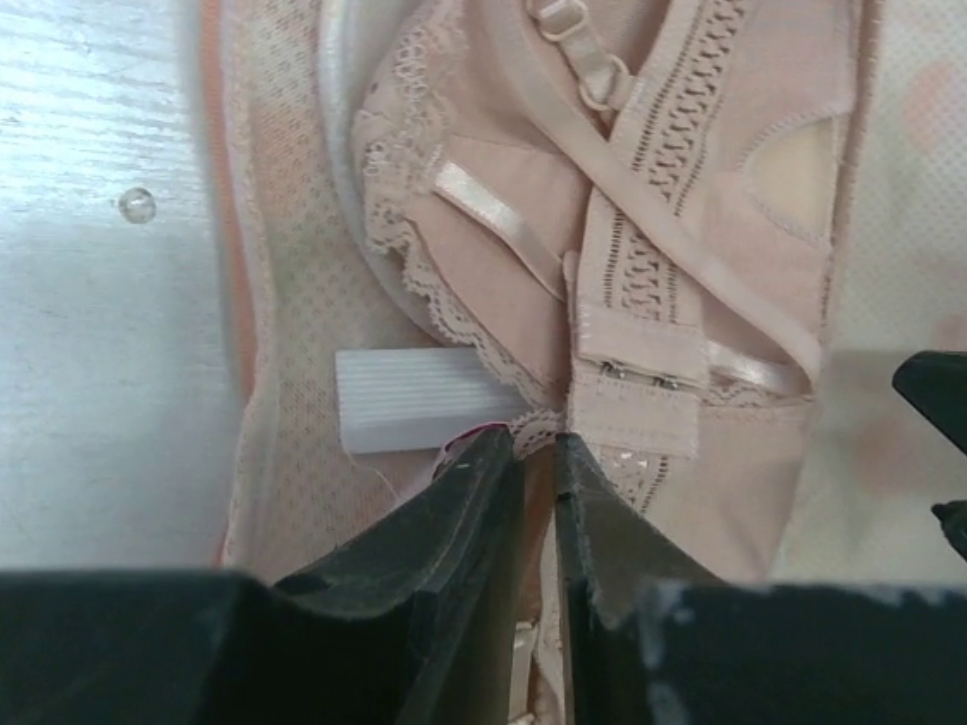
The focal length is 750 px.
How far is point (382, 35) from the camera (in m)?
0.149
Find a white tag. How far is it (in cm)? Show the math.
Pixel: (418, 393)
Opposite edges: (340, 403), (513, 390)
Size in pixels = √((513 - 340)² + (403 - 390)²) = 173 px
Real size ≈ 3.6 cm
Depth = focal length · real size / size in pixels = 750 · 3.6 / 173 = 15.6 cm
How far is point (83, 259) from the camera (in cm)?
14.4
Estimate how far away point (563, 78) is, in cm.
15.1
